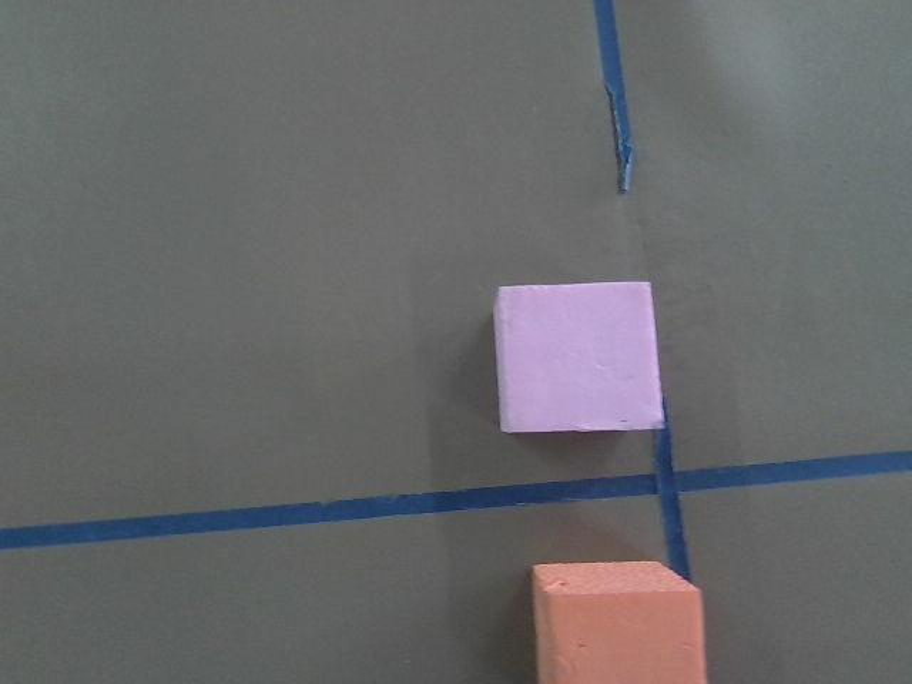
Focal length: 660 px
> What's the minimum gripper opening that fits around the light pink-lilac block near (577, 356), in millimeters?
64 mm, roughly.
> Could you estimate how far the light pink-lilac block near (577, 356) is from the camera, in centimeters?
Looks like 26.8 cm.
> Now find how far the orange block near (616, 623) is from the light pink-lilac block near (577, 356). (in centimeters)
Around 10.3 cm, point to point.
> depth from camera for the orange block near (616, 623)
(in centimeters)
Estimated at 25.0 cm.
